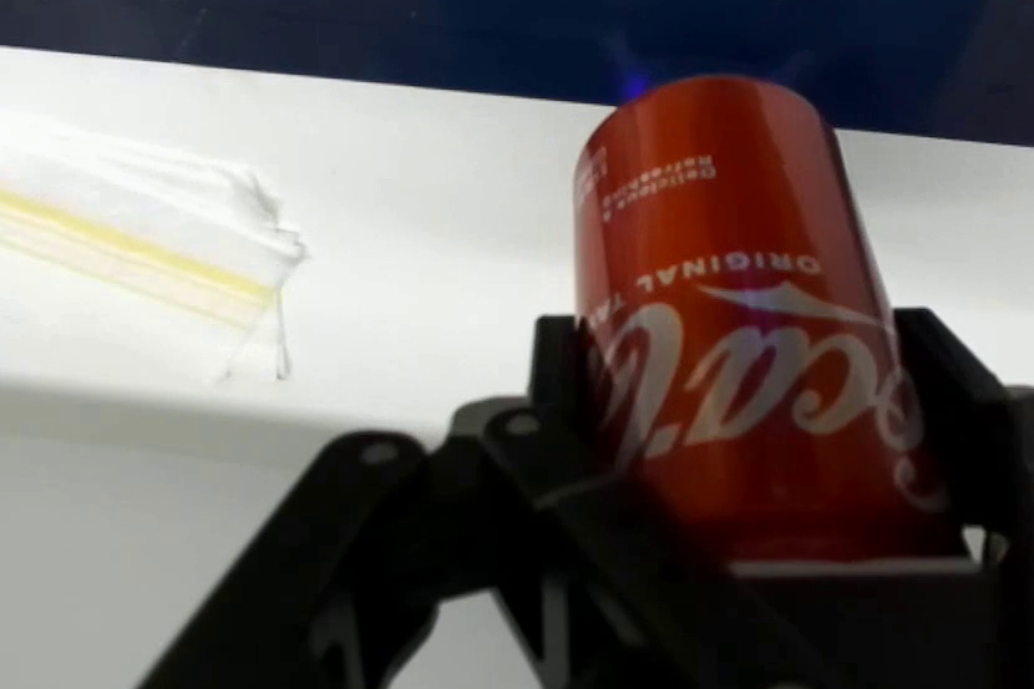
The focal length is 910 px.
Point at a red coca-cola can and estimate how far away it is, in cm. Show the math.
Pixel: (734, 325)
Edge pixels: (594, 386), (885, 297)
Size in pixels = sqrt((885 - 594)^2 + (386 - 297)^2) = 304 px
Actual size: about 5.0 cm
Depth = focal length * actual size / size in pixels = 910 * 5.0 / 304 = 15.0 cm
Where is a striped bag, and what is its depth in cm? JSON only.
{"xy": [49, 213], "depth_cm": 31.2}
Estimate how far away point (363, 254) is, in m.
0.308
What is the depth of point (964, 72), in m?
0.241
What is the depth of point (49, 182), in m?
0.296
